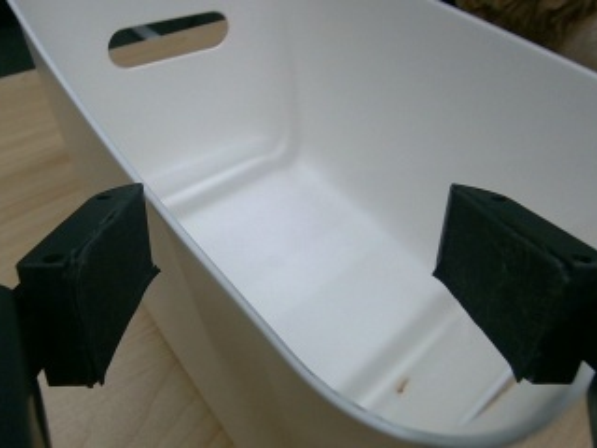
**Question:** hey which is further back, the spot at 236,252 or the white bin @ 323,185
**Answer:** The white bin @ 323,185

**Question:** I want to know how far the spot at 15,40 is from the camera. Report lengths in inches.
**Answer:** 64.4 in

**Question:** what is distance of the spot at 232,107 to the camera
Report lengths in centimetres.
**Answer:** 31.4 cm

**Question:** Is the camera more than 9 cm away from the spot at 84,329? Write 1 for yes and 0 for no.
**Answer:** 0

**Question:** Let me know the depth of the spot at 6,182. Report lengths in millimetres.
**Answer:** 289 mm

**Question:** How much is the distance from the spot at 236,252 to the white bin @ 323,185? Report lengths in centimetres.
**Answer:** 9.6 cm

